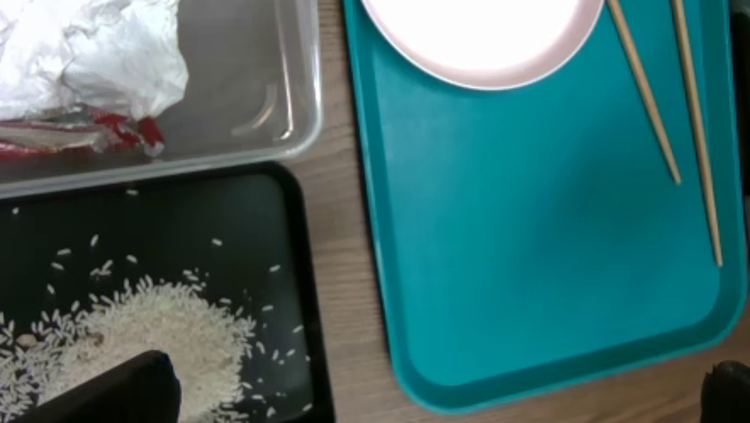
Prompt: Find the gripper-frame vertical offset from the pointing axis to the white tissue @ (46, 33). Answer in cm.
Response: 2.0 cm up.

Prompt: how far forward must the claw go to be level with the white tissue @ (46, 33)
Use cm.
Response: 21.7 cm.

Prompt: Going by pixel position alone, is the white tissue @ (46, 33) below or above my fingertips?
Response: Above.

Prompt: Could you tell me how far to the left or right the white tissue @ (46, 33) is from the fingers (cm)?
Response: 20.4 cm to the left.

